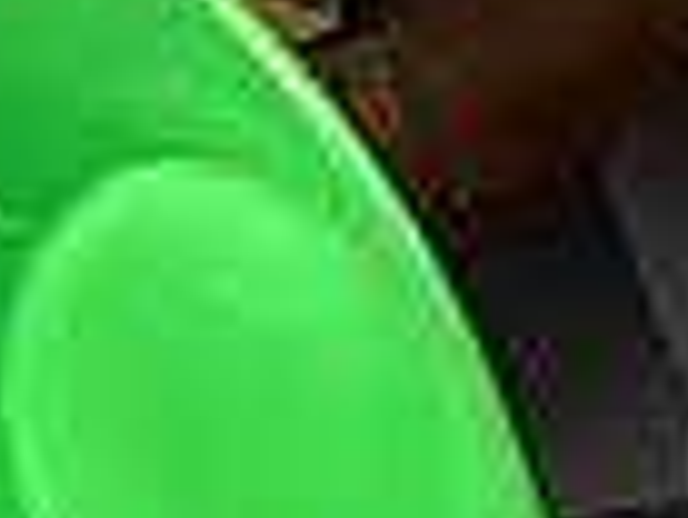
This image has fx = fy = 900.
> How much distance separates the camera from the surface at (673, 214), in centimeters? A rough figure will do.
From the viewpoint of this photo, the surface at (673, 214) is 53 cm away.
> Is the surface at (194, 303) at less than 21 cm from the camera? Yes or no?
Yes
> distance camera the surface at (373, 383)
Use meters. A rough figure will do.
From the viewpoint of this photo, the surface at (373, 383) is 0.15 m away.
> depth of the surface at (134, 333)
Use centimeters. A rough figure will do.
Seen from the camera, the surface at (134, 333) lies at a depth of 17 cm.
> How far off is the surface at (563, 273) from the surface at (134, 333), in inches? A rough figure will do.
Measured in 3D, the distance from the surface at (134, 333) to the surface at (563, 273) is 18 in.
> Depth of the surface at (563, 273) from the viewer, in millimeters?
The z-distance from the camera to the surface at (563, 273) is 602 mm.
